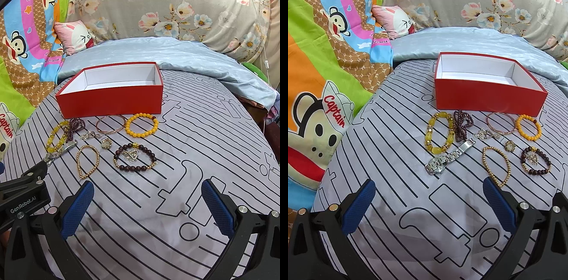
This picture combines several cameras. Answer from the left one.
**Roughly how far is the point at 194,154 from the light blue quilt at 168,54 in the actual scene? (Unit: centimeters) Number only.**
61

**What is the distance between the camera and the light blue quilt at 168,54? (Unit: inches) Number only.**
23

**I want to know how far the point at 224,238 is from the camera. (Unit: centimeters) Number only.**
11

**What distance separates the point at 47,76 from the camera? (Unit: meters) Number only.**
0.45

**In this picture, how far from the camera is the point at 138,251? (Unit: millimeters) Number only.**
113

